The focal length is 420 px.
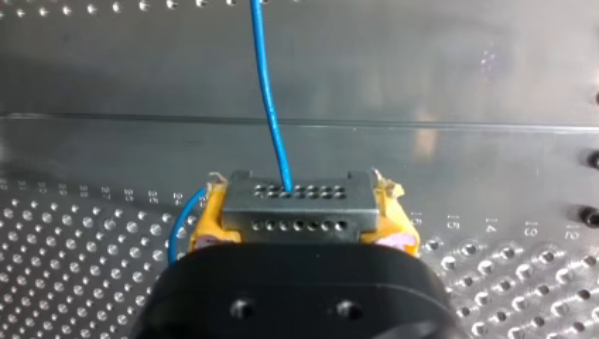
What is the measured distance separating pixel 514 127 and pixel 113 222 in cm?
27.7

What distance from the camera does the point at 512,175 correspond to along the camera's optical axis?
0.227 meters

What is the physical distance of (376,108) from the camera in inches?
9.42

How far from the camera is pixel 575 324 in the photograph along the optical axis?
236mm

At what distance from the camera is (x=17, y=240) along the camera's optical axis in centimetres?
35.3

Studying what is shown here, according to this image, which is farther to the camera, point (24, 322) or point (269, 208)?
point (24, 322)

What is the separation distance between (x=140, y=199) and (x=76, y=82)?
92 millimetres

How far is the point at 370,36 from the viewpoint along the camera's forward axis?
0.231 metres

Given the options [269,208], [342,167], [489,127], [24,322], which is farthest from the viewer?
[24,322]

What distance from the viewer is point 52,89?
0.994ft

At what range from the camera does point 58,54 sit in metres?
0.294

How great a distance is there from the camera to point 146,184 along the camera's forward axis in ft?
0.983

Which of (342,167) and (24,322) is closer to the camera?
(342,167)

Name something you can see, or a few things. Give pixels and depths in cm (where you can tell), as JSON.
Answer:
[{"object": "connector", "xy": [297, 205], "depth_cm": 11.9}, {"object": "blue cable", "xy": [273, 106]}]

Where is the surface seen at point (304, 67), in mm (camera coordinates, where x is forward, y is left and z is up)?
(246, -4, 63)

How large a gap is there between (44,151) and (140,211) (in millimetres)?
89

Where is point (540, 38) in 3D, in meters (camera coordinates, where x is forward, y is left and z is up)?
(0.208, -0.118, 0.067)

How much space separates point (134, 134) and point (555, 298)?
27.9 centimetres
